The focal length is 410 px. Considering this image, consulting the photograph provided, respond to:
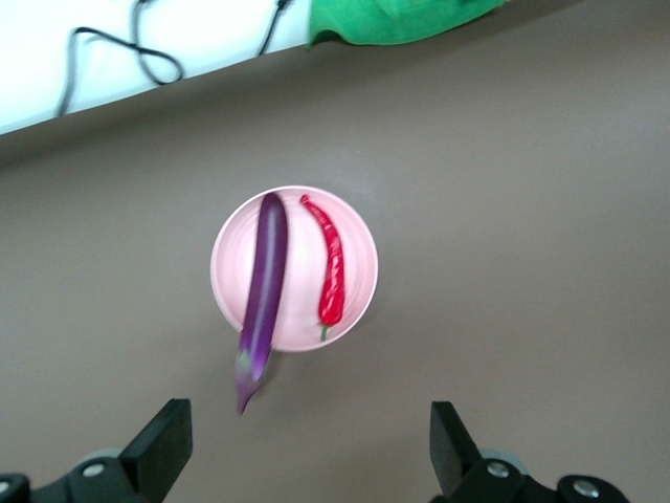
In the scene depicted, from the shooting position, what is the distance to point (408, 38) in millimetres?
517

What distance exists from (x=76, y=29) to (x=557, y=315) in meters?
0.71

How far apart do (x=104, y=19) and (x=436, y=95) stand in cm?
41.8

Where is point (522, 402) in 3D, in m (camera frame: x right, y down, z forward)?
(0.245, 0.195, 0.535)

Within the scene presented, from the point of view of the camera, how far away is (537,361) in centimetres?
53.6

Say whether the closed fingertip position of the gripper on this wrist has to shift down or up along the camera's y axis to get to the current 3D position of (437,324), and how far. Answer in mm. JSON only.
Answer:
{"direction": "down", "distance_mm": 26}

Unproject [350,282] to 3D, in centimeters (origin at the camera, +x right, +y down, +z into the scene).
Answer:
(1.5, 3.3, 51.0)

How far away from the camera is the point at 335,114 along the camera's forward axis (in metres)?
0.51

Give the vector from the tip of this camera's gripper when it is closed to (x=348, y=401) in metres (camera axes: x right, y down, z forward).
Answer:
(0.023, 0.124, 0.354)

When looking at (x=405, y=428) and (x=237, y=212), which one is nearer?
(x=237, y=212)

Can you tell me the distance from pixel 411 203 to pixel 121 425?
1.498 feet

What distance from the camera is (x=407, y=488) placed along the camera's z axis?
0.53m

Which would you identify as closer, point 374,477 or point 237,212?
point 237,212

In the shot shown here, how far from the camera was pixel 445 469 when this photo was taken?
0.420 feet

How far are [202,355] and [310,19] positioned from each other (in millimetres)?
430

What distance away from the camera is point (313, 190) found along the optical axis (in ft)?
1.62

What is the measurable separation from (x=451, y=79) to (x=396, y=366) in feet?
1.24

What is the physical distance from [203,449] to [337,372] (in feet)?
0.63

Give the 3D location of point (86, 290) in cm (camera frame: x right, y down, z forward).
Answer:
(-30.8, 4.2, 49.2)

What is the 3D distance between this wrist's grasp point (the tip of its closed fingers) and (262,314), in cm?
30.9

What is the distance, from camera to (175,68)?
51.2cm

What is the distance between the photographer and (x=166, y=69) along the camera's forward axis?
1.676ft

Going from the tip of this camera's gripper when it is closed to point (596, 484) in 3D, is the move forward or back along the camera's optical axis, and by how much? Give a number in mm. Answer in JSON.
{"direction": "back", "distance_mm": 70}

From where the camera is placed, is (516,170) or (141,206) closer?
(141,206)

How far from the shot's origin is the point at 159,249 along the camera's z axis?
498 millimetres
